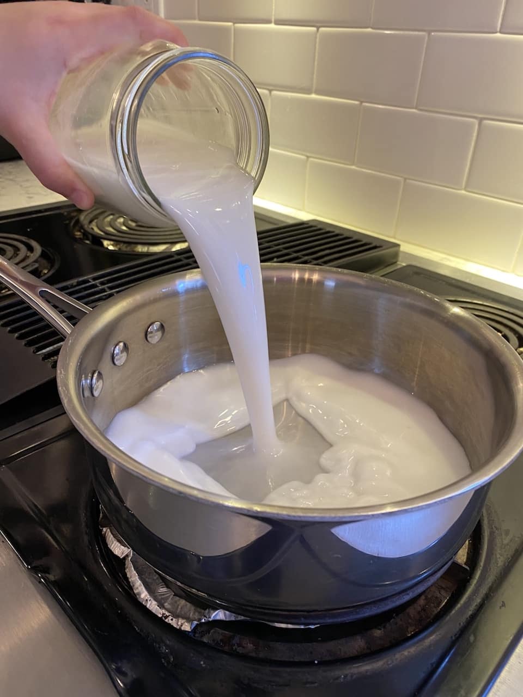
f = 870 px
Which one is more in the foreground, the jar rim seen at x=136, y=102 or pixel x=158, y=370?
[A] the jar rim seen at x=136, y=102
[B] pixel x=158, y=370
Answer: A
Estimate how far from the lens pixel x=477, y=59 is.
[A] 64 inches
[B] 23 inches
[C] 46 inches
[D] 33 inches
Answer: B
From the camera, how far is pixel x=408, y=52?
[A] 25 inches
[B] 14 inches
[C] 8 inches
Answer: A
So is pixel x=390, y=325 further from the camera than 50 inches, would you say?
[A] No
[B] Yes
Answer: A
